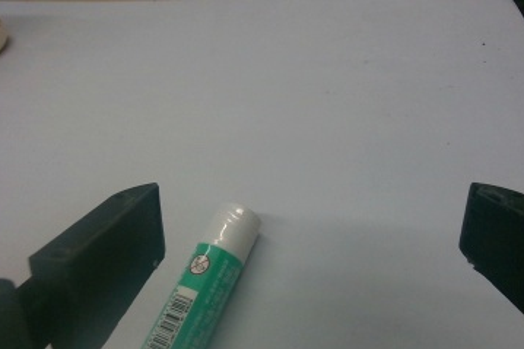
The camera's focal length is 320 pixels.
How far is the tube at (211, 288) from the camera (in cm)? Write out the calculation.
True size ≈ 2.4 cm
Endpoints: (183, 273), (228, 298)
Size in pixels = √((228 - 183)² + (298 - 273)²) = 51 px
Depth = focal length · true size / size in pixels = 320 · 2.4 / 51 = 15.1 cm
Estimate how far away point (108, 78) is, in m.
0.30
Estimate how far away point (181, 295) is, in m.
0.14
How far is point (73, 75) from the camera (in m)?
0.31
